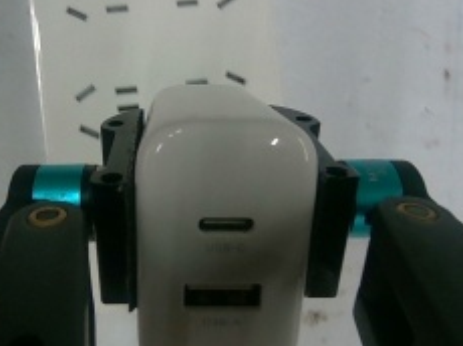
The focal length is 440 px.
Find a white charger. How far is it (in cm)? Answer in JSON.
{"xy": [222, 240], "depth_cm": 8.5}
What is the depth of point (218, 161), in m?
0.081
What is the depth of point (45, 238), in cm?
7.2
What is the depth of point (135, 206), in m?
0.088
